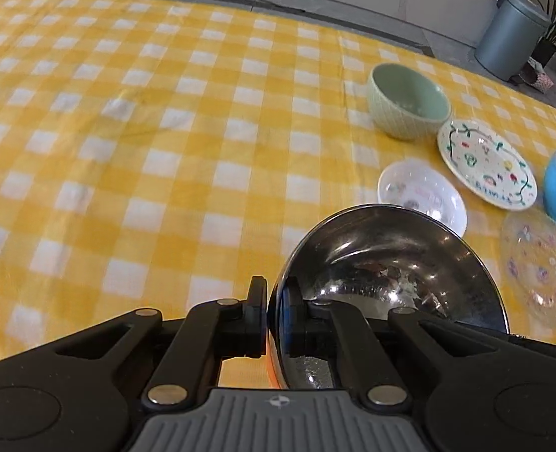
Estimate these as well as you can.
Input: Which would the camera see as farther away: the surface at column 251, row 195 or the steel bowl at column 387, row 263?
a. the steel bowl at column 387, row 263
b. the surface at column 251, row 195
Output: b. the surface at column 251, row 195
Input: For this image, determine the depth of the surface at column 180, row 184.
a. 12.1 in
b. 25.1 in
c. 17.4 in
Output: a. 12.1 in
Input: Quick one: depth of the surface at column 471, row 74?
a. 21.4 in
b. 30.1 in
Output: a. 21.4 in
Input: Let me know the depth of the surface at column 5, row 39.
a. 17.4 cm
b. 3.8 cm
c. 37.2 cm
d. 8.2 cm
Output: c. 37.2 cm
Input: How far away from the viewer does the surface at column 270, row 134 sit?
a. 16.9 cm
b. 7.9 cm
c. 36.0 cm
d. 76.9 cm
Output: c. 36.0 cm
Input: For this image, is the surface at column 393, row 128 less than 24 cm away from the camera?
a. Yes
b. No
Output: b. No
